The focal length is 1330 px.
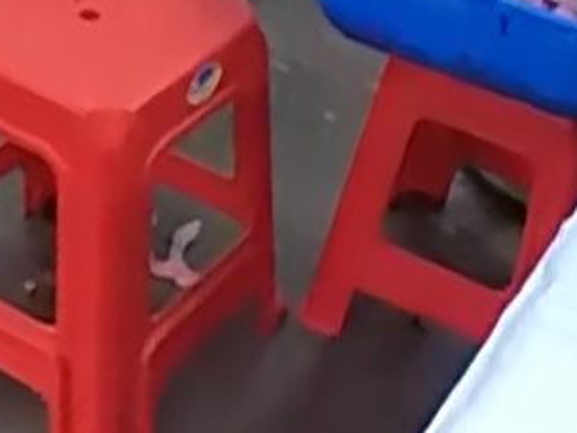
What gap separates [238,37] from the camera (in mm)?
1387

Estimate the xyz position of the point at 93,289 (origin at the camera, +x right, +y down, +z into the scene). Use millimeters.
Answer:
(-209, 78, 1450)

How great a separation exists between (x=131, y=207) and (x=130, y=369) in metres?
0.185

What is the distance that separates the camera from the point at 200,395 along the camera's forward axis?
1.844 meters

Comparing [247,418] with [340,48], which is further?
[340,48]

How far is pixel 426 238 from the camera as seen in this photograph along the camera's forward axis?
226.4 cm

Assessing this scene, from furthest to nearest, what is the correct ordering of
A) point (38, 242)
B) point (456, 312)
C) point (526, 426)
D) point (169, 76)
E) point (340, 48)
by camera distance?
point (340, 48)
point (38, 242)
point (456, 312)
point (169, 76)
point (526, 426)

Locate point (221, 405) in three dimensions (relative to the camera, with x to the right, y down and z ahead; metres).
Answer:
(-0.091, 0.255, 1.825)

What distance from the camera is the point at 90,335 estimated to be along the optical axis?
1482 millimetres

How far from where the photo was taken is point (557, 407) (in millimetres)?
811

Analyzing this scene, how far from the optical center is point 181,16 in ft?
4.487

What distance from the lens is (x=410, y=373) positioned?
1.684m

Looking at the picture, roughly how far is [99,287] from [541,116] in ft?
1.696

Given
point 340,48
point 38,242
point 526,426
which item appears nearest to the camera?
point 526,426

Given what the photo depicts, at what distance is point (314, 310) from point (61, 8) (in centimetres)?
53.6

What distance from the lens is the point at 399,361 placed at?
1.690 metres

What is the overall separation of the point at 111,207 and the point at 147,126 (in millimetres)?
94

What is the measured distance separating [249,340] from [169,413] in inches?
6.60

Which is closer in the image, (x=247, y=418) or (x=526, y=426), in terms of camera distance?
(x=526, y=426)

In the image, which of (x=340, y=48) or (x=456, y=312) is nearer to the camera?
(x=456, y=312)

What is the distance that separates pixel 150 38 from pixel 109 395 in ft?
1.324

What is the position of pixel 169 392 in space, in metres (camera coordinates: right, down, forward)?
(-0.164, 0.244, 1.876)

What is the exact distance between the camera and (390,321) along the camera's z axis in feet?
5.573
